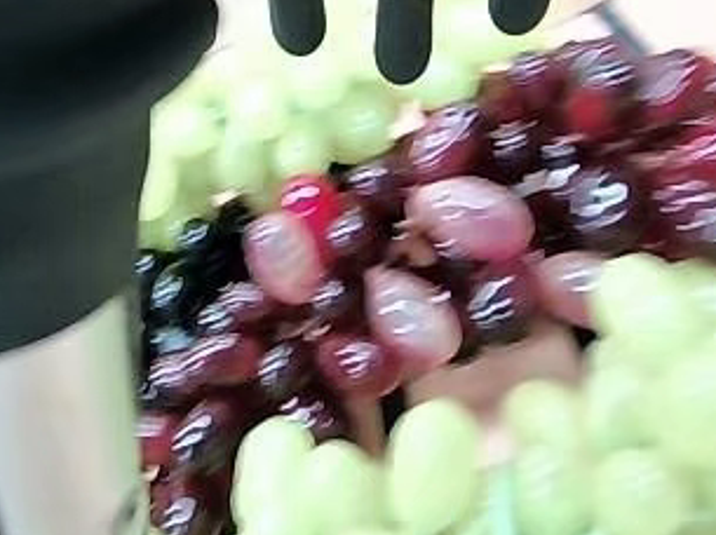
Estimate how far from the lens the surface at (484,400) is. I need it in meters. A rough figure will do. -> 0.25 m
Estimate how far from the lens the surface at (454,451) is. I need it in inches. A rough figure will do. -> 8 in
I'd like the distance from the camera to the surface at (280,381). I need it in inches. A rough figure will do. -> 10 in
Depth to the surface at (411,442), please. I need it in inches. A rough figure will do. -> 8 in
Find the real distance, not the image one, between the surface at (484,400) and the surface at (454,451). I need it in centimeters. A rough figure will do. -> 5 cm
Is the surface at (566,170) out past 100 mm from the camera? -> yes
